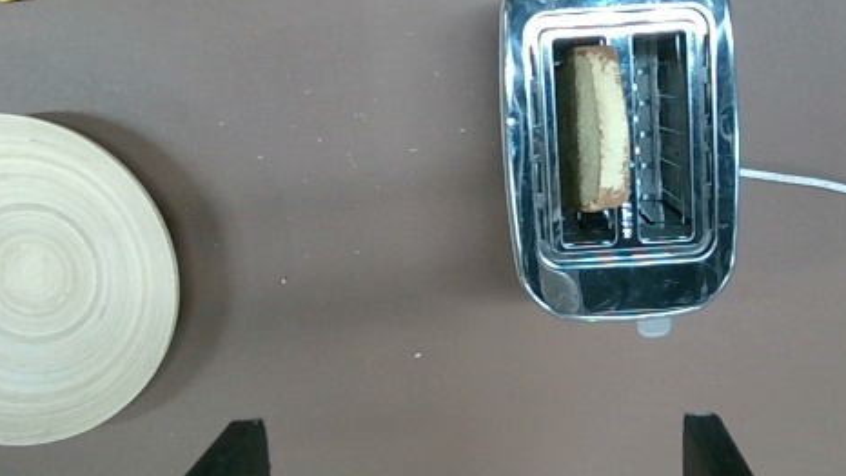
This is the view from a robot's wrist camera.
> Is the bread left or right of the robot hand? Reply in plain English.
Hmm, right.
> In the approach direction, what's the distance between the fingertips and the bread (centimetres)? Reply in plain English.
27.6 centimetres along the approach axis.
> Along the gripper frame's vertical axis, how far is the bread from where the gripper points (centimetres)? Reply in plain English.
A correction of 8.3 centimetres up.
